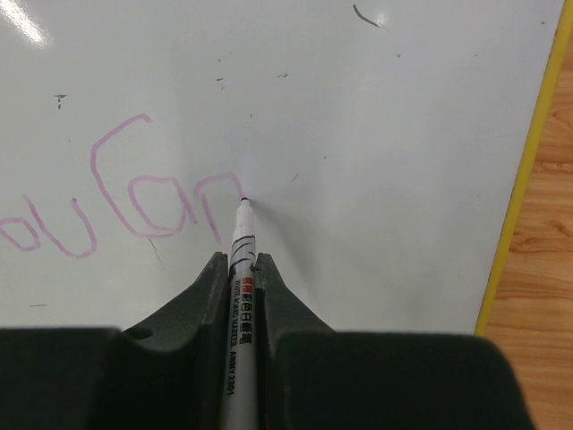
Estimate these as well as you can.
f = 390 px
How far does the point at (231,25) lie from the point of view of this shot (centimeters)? 15.0 cm
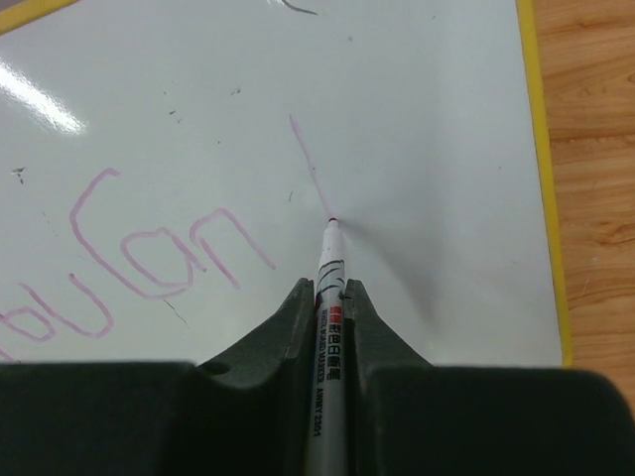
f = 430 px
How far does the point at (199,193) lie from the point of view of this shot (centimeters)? 18.4 cm
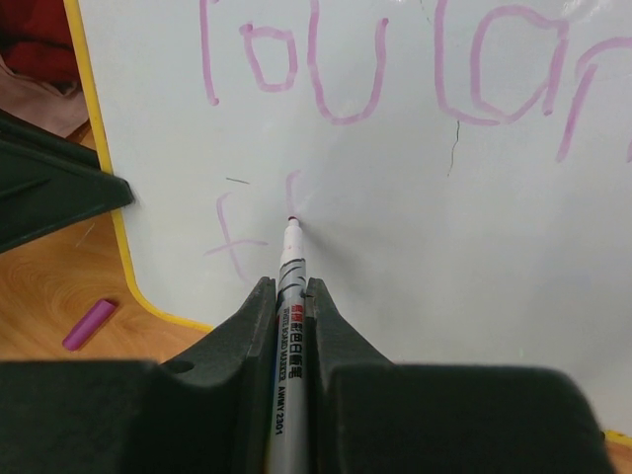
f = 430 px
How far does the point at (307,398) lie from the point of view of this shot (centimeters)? 9.1 cm
